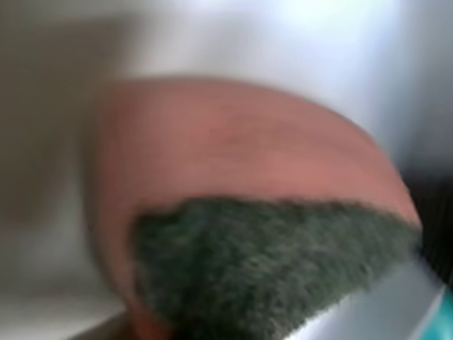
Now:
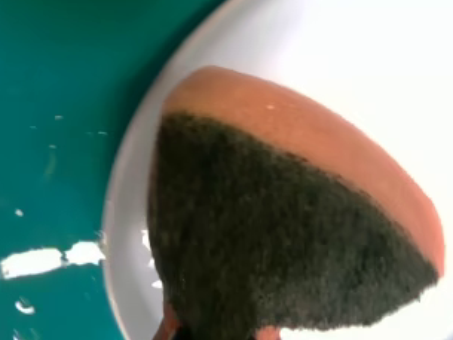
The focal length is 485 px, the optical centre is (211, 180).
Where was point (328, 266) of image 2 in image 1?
moved
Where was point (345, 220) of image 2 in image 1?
moved
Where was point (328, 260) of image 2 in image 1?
moved
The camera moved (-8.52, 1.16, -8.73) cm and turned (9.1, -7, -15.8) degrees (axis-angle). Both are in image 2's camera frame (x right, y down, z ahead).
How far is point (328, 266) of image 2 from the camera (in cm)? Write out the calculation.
Same point in image 1: it moved, so can't triangulate
Estimated depth ≈ 9.1 cm
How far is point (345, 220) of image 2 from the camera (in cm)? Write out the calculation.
Same point in image 1: it moved, so can't triangulate
Estimated depth ≈ 9.3 cm
